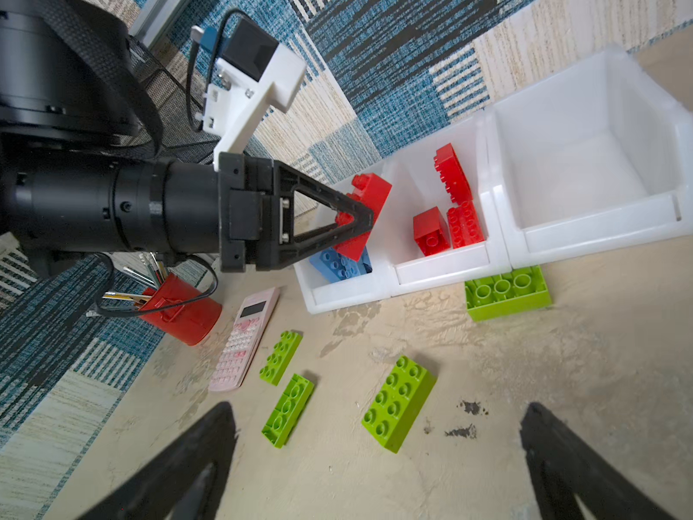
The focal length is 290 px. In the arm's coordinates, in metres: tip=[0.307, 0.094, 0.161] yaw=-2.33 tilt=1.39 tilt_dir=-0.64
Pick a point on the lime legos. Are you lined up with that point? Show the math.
Lime legos: at (398, 403)
Spot straight below the gripper: (510, 519)
Gap right in the image ~ -0.060 m
Gap up in the image ~ 0.072 m
Image right, in the arm's axes = (cos(yaw), sin(yaw)) = (cos(-2.33), sin(-2.33)) = (-0.688, -0.725)
Image up, in the arm's axes = (-sin(yaw), cos(yaw)) = (0.725, -0.688)
Move = gap right * image right + gap up * image up = -0.060 * (-0.688, -0.725) + 0.072 * (0.725, -0.688) = (0.093, -0.006) m
New position = tip + move = (0.307, 0.094) + (0.093, -0.006) = (0.400, 0.088) m
Distance to move = sqrt(0.093**2 + (-0.006)**2) = 0.093 m
Lined up (within 0.02 m)? 0.093 >= 0.02, so no
